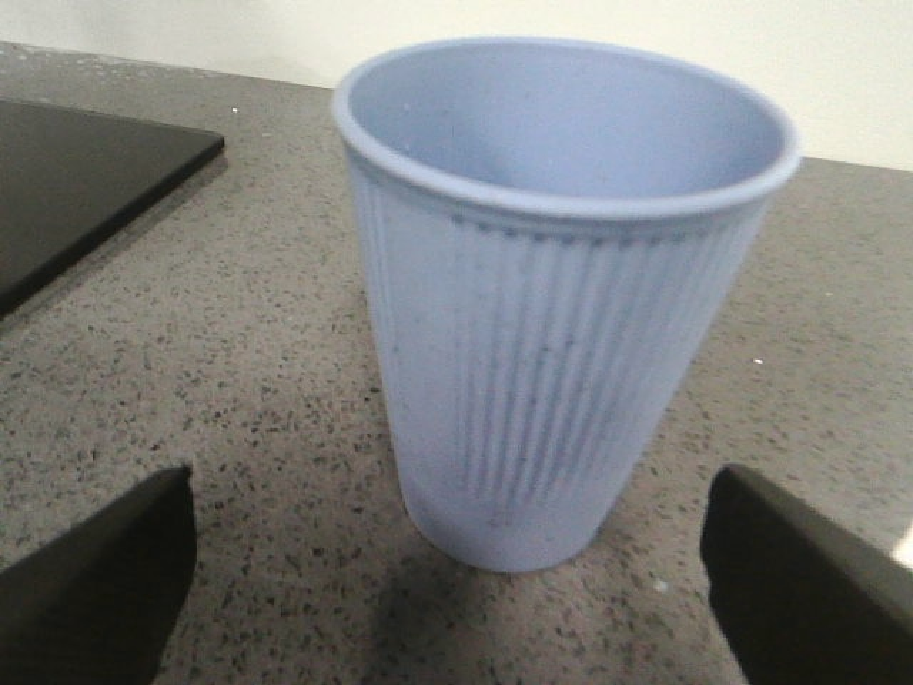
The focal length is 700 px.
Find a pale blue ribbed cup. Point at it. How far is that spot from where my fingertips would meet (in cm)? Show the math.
Where the fingertips would meet: pixel (466, 517), depth: about 11.7 cm
Pale blue ribbed cup: pixel (547, 179), depth: about 15.1 cm
Ahead = object depth - fingertip depth = 15.1 - 11.7 = 3.4 cm
Right of the fingertips: about 1.8 cm
Down from the fingertips: about -6.4 cm
Straight-line distance = sqrt(ahead^2 + right^2 + down^2) = sqrt(3.4^2 + 1.8^2 + (-6.4)^2) = 7.5 cm
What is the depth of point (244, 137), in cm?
36.1
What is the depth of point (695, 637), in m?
0.160
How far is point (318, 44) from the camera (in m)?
0.411
